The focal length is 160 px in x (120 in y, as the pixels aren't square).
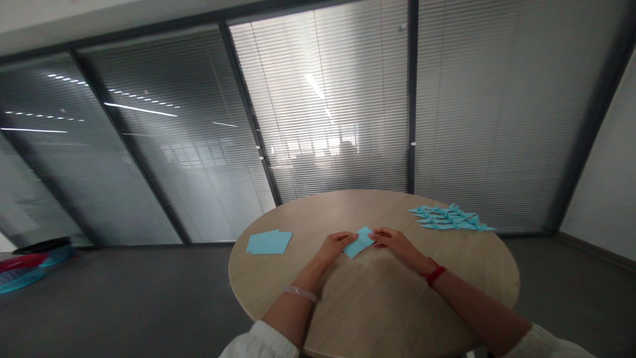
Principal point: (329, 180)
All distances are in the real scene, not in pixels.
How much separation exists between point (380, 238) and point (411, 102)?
43.82 inches

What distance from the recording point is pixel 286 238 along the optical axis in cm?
54.6

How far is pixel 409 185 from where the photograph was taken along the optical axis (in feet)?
4.063

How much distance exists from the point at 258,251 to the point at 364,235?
333mm

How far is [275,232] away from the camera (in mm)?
587

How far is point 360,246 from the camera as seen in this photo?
403 mm

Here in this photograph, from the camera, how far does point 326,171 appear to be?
7.865 feet

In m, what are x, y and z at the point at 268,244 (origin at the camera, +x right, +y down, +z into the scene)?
(-0.200, 0.280, 0.520)

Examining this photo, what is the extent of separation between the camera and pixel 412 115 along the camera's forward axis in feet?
3.409

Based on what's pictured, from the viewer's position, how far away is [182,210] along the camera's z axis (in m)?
1.723

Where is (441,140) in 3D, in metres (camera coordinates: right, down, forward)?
(0.809, -0.382, 1.149)

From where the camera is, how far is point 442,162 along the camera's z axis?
1185 millimetres

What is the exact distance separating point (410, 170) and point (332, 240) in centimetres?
101.6

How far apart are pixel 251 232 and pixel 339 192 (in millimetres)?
586

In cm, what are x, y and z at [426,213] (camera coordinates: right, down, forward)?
(37.0, 17.1, 60.4)

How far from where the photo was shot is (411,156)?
45.21 inches
